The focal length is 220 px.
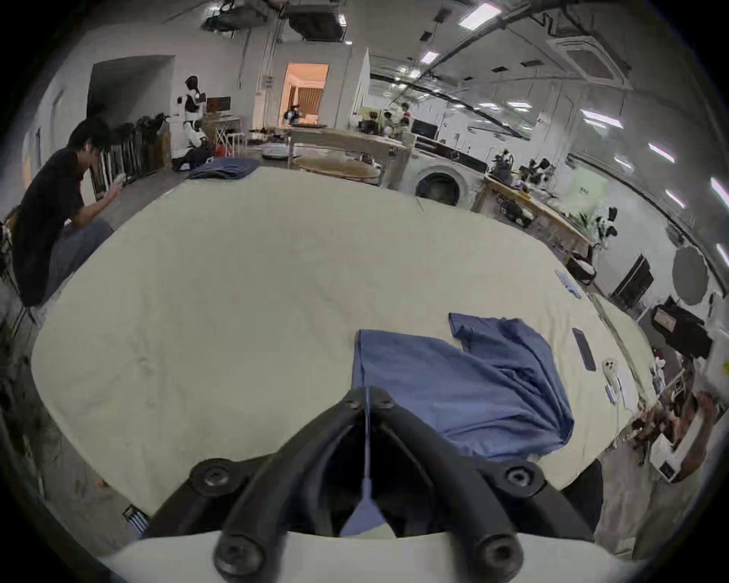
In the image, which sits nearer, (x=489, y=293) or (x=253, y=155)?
(x=489, y=293)

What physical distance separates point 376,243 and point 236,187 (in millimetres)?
535

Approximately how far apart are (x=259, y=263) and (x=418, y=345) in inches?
12.90

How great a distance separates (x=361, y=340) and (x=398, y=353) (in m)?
0.061

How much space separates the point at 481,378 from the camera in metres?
0.319

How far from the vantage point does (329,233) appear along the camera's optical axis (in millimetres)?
519

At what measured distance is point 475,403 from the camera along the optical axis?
0.285 meters

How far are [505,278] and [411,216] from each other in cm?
39.0

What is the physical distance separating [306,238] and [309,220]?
0.095m

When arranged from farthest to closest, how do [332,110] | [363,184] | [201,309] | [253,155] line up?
[332,110]
[253,155]
[363,184]
[201,309]

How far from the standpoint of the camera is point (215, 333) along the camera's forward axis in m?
0.265

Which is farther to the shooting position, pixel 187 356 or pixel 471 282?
pixel 471 282

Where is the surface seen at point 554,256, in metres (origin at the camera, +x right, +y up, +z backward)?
(1.168, 0.221, -0.989)

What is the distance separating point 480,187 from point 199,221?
1.719 metres

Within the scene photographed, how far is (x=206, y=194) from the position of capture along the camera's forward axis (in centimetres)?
53.8

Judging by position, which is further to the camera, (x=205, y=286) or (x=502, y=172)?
(x=502, y=172)

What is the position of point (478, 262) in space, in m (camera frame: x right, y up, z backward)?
(0.361, 0.096, -0.623)

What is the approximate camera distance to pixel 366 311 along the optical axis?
1.220 feet

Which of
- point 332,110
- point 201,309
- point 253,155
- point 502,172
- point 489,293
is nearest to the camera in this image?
point 201,309

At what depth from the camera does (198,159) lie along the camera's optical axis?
2161 mm

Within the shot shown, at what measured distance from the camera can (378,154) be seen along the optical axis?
4.547 ft

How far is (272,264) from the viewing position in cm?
39.1

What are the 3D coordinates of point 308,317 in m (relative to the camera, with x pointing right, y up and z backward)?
(-0.089, -0.040, -0.333)
